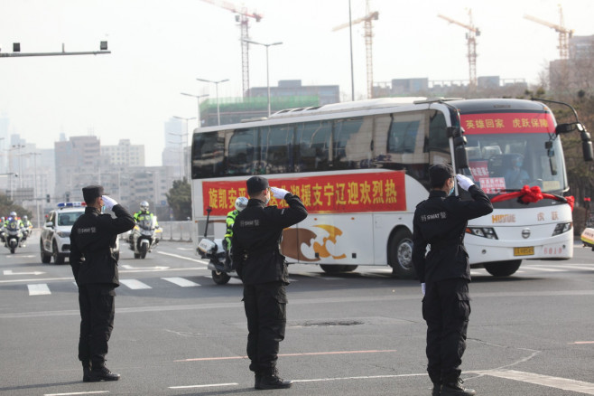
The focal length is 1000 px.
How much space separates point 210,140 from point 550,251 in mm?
10389

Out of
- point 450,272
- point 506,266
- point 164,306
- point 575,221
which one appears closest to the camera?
point 450,272

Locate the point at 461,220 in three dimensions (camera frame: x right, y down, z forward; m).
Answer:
(1.34, 0.18, 8.11)

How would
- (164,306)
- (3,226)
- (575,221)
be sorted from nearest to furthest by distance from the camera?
(164,306) → (575,221) → (3,226)

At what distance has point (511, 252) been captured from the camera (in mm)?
19734

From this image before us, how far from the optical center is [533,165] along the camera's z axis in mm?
20359

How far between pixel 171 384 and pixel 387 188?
12984mm

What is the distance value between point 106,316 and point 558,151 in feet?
44.0

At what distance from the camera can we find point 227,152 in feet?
85.5

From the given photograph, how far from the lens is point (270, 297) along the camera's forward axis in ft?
28.8

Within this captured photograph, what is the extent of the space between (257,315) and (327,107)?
1514 centimetres

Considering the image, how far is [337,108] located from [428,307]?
15.5 m

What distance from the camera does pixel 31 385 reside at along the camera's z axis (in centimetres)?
930

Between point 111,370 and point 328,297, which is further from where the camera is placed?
point 328,297

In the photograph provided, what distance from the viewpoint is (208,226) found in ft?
86.3

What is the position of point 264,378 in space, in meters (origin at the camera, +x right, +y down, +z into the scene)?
(-0.29, 1.57, 8.71)

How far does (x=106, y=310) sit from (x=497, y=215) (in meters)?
11.7

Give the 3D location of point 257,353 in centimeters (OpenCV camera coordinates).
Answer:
(-35, 137, 877)

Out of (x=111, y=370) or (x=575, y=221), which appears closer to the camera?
(x=111, y=370)

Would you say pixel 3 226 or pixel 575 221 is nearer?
pixel 575 221

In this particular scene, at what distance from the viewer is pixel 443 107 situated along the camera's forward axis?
20.4m

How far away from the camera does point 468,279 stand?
8117 mm

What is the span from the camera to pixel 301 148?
23734mm
